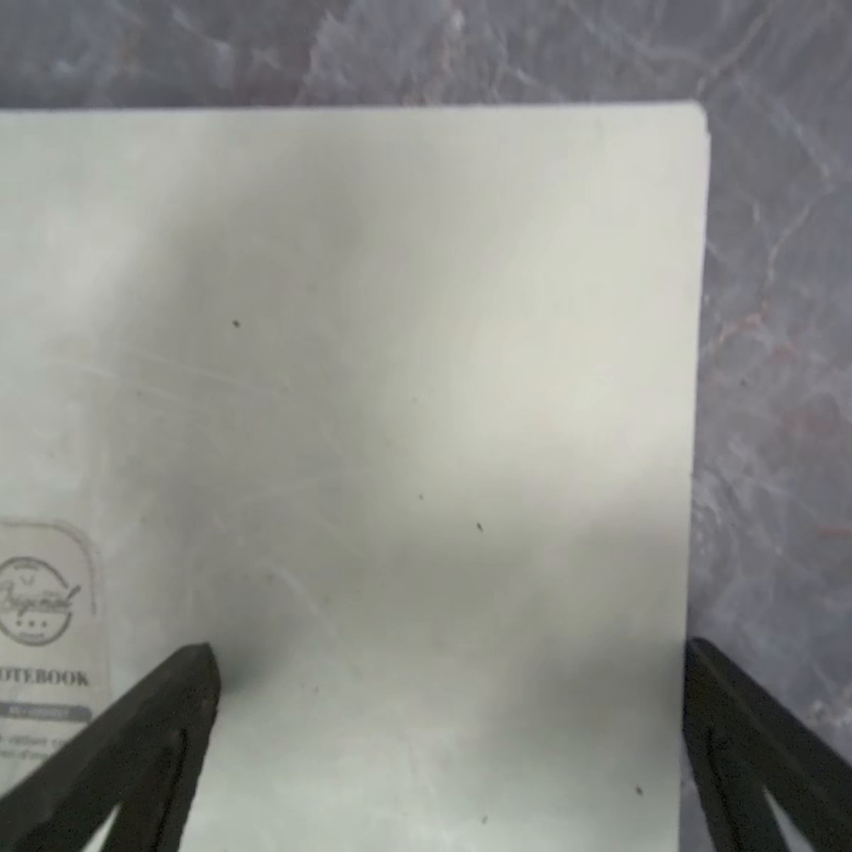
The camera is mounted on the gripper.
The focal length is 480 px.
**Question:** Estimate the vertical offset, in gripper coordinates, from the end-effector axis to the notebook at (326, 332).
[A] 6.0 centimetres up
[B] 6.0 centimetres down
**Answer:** A

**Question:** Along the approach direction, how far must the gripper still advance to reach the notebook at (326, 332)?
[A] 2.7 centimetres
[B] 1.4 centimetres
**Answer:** A

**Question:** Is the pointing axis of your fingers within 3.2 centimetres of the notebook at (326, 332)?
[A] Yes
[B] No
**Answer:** B

